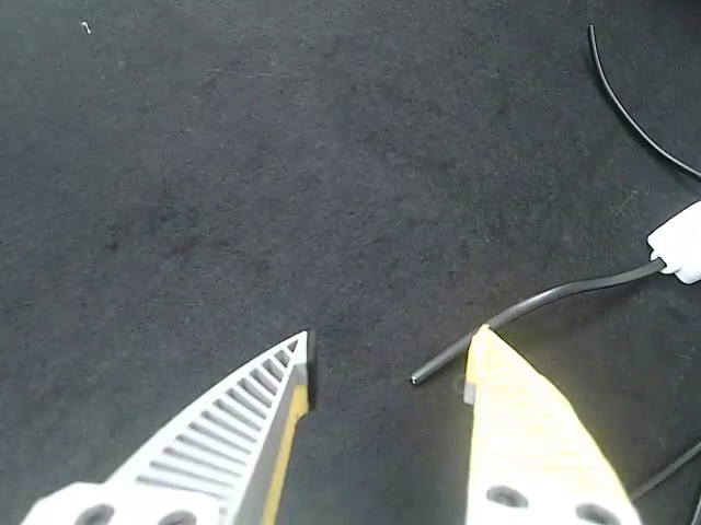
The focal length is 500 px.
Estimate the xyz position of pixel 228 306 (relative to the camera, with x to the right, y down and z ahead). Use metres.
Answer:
(-0.045, 0.021, 0.205)

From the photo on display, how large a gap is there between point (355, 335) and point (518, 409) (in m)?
0.109

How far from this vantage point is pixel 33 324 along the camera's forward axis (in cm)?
19.6

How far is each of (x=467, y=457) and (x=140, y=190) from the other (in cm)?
17.8

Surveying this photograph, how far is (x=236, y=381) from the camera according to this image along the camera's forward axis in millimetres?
108

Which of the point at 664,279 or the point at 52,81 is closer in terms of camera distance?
the point at 664,279

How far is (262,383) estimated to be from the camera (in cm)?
11.0

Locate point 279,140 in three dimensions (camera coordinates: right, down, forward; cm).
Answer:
(-2.9, -5.7, 24.5)

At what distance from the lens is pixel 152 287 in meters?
0.207

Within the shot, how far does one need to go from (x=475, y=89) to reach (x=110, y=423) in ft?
0.774

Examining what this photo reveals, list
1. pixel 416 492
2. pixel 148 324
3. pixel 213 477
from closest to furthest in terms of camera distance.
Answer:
pixel 213 477
pixel 416 492
pixel 148 324

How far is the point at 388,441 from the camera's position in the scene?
18.6cm

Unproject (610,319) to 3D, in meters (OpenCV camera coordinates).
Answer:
(0.117, 0.027, 0.214)

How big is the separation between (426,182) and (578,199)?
0.075m

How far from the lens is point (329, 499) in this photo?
0.176 m

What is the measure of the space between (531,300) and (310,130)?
132 millimetres

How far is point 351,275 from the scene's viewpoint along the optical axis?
0.215 meters

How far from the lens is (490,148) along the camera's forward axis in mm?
253

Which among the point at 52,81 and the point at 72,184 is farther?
the point at 52,81

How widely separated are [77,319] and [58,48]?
153mm

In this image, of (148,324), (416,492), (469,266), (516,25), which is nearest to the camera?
(416,492)

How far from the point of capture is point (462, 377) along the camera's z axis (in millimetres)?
198

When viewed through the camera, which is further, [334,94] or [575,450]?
[334,94]
